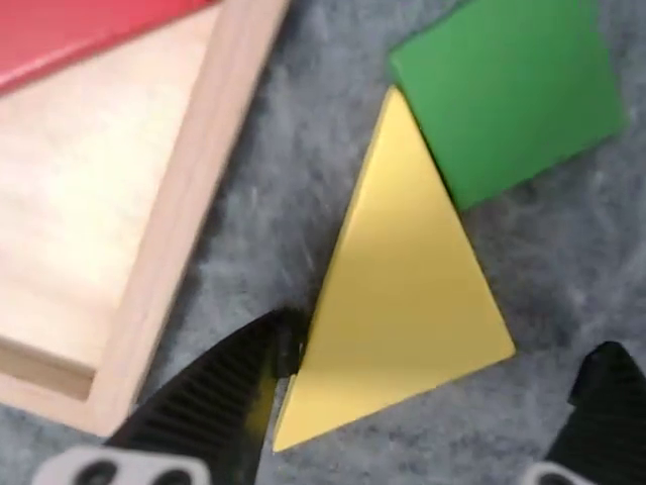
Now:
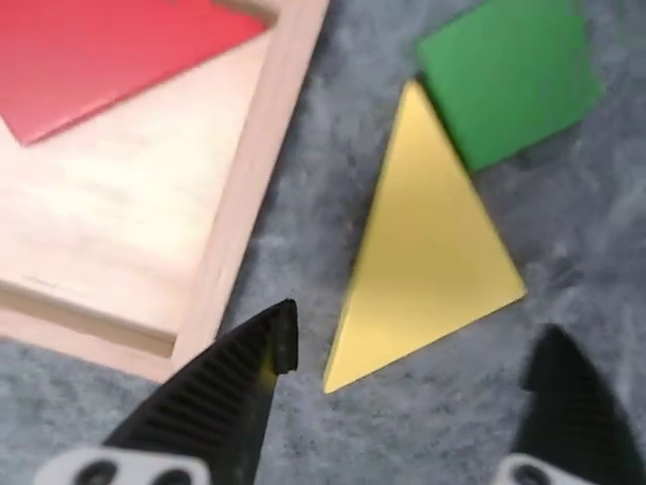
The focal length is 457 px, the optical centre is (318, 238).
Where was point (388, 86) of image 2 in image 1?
[369, 88]
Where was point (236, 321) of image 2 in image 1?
[173, 358]
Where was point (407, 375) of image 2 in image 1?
[371, 430]
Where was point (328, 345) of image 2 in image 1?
[280, 391]
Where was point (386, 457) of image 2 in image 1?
out of view
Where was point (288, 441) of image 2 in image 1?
out of view
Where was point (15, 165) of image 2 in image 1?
out of view
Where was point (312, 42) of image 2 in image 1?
[273, 25]
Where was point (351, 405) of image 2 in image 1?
[305, 458]
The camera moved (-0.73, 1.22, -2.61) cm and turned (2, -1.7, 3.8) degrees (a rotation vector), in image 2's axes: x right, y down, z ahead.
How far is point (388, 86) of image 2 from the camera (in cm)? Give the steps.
In image 1: (369, 88)
Lens distortion: small
With the camera's turn undone = (369, 88) rotated by (-2, 1.7, -3.8) degrees = (373, 102)
Shift in y = 102 − 86 = 16 px
Pixels from centre = 102 − 238 = -136 px
Depth = (focal length × move down − pixels from centre × move ahead) ÷ shift = (457 × 1.22 − (-136) × (-2.61)) ÷ 16 = (557.54 − 354.96) ÷ 16 = 202.58 ÷ 16 = 12.7 cm
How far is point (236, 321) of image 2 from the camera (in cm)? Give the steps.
In image 1: (173, 358)
Lens distortion: small
With the camera's turn undone = (173, 358) rotated by (-2, 1.7, -3.8) degrees = (195, 383)
Shift in y = 383 − 321 = 62 px
Pixels from centre = 383 − 238 = 145 px
Depth = (focal length × move down − pixels from centre × move ahead) ÷ shift = (457 × 1.22 − 145 × (-2.61)) ÷ 62 = (557.54 − (-378.45)) ÷ 62 = 935.99 ÷ 62 = 15.1 cm
